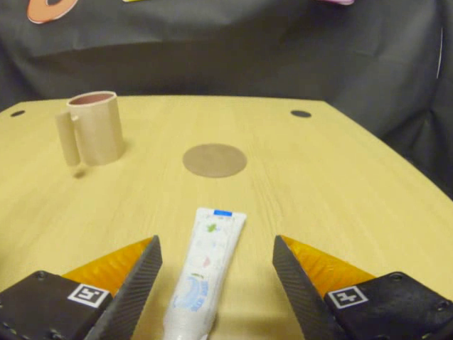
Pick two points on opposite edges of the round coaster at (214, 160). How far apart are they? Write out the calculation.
True span ≈ 9.4 cm
Opposite edges: (182, 160), (247, 160)
Apparent span = 247 - 182 = 65 px
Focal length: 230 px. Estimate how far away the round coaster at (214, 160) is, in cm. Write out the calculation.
Distance = focal length × true span / apparent span = 230 × 9.4 / 65 = 33.3 cm
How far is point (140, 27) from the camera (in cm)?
58.6
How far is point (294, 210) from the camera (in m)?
0.23
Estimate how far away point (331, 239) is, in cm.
18.9
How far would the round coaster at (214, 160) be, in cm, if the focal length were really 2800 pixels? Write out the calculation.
Distance = focal length × true span / apparent span = 2800 × 9.4 / 65 = 404.9 cm
